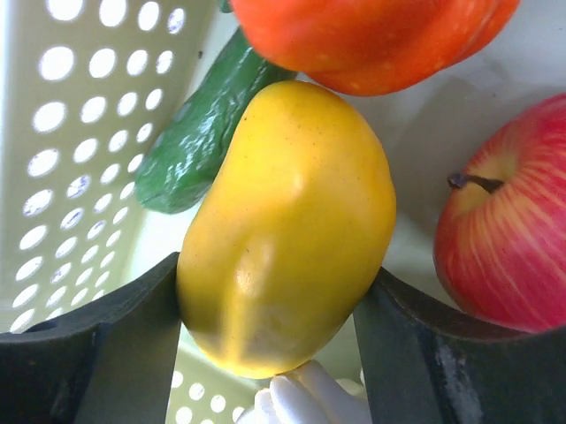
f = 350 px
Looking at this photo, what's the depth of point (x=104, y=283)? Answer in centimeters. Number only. 18.7
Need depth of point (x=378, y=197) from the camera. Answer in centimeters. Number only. 9.5
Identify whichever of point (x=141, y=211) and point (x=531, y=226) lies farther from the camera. point (x=141, y=211)
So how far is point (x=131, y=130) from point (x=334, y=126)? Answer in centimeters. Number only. 8.2
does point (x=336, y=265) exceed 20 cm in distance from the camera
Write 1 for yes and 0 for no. 0
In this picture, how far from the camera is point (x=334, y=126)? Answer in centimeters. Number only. 9.0
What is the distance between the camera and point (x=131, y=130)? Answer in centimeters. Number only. 13.0
